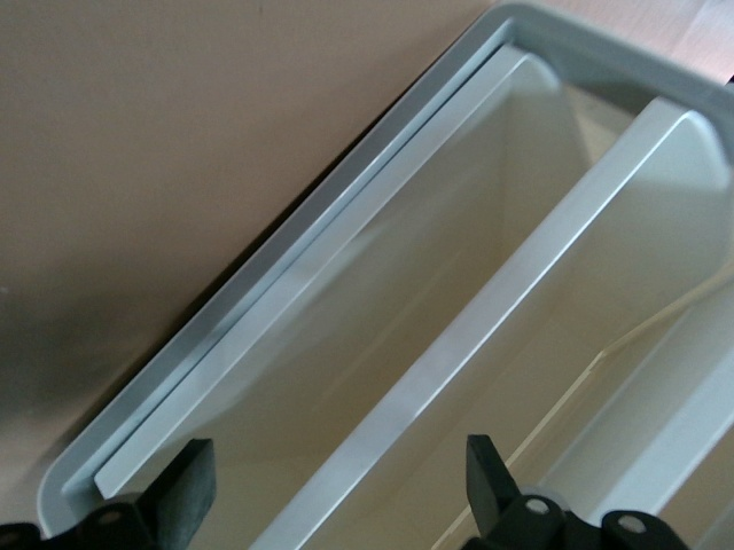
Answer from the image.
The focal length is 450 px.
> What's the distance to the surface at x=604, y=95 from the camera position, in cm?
approximately 17.3 cm
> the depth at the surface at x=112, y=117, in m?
approximately 0.110 m
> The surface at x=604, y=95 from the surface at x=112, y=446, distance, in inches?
approximately 9.3 in
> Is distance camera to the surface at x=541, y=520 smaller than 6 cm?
no
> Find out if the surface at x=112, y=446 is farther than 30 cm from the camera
no
